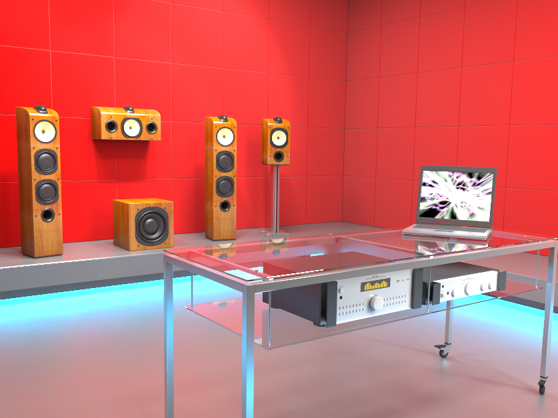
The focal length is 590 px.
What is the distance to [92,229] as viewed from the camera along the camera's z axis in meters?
4.89

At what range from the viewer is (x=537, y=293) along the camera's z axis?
146 inches

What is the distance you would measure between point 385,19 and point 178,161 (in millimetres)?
2453

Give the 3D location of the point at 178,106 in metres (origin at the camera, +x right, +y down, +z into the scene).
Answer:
(-0.88, -0.90, 5.22)

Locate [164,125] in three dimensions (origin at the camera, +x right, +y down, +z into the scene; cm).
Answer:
(-99, -73, 517)

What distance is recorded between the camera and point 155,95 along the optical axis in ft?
16.7

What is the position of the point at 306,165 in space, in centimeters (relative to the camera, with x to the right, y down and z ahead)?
(28, -45, 610)

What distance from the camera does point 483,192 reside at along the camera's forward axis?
2.61 meters

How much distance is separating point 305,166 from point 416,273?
13.5 ft

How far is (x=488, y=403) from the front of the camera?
8.03ft

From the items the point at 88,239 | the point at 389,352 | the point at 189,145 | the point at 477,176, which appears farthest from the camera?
the point at 189,145

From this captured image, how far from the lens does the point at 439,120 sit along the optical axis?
530 centimetres

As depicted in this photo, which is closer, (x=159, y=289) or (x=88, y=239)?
(x=159, y=289)

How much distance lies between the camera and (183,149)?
208 inches

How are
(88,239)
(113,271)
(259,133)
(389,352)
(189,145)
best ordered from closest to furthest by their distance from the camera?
(389,352) → (113,271) → (88,239) → (189,145) → (259,133)

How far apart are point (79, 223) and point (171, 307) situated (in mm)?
3046

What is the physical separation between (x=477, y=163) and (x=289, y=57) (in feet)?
6.93

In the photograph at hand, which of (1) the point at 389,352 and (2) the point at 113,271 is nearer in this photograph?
(1) the point at 389,352

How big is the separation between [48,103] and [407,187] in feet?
10.6

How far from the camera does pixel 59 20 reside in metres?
4.60

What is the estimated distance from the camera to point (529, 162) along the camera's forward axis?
4.59 metres

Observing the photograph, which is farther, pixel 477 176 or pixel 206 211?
pixel 206 211

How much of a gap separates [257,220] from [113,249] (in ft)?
5.50
